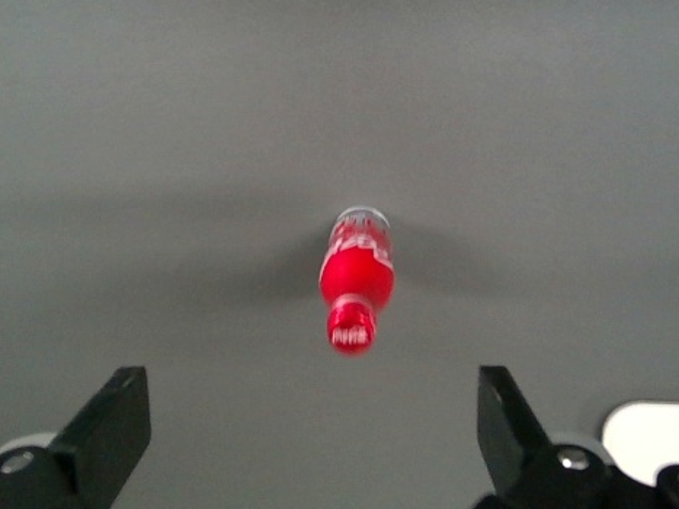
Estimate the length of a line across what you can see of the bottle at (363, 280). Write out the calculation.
Physical size ≈ 4.9 cm
Edges: (320, 280), (393, 280)
Size in pixels = 393 - 320 = 73 px
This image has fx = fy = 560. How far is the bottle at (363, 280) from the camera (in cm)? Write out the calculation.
Depth = focal length · physical size / size in pixels = 560 · 4.9 / 73 = 37.6 cm
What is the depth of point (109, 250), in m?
0.498
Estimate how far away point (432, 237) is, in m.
0.483
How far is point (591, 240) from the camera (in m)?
0.478
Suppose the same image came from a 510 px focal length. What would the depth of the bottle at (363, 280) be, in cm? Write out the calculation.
Depth = focal length · physical size / size in pixels = 510 · 4.9 / 73 = 34.2 cm
